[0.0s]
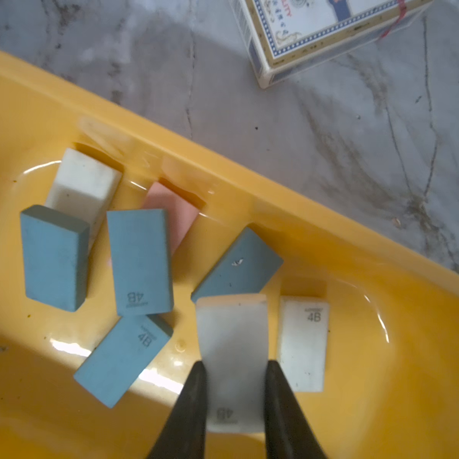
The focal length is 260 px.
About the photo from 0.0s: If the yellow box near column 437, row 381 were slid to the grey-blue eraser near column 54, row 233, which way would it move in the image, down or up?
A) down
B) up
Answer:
B
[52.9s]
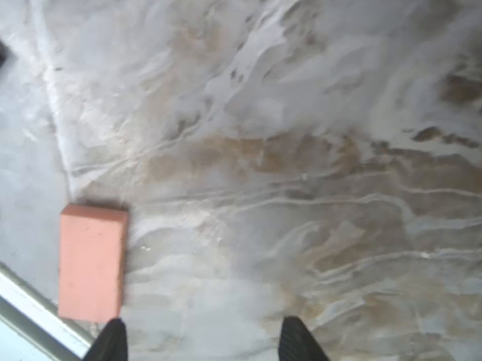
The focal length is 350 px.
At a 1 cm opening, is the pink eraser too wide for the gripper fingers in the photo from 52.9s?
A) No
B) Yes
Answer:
B
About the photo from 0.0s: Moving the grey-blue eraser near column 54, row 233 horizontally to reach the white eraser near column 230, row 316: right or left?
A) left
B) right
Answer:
B
